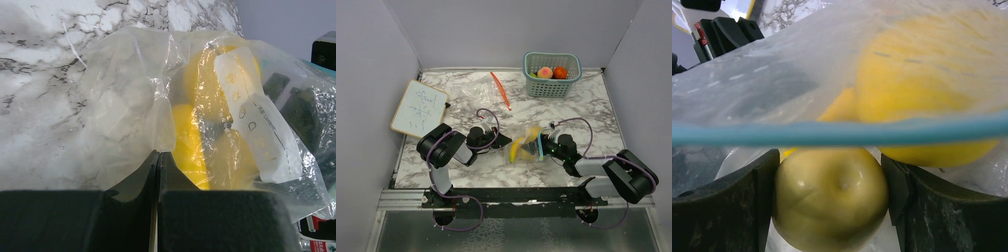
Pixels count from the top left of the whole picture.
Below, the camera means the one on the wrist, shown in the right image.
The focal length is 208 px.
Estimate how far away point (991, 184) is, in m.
0.13
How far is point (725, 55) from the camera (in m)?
0.20
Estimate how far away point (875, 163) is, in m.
0.12
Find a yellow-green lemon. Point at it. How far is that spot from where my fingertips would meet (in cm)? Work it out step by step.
Where the fingertips would meet: at (831, 152), depth ≈ 14.9 cm
Yellow-green lemon: at (830, 205), depth ≈ 10.3 cm
Ahead = object depth - fingertip depth = 10.3 - 14.9 = -4.6 cm
Right of the fingertips ≈ 0.1 cm
Down from the fingertips ≈ 2.1 cm
Total distance = √(ahead² + right² + down²) = √((-4.6)² + 0.1² + 2.1²) = 5.1 cm
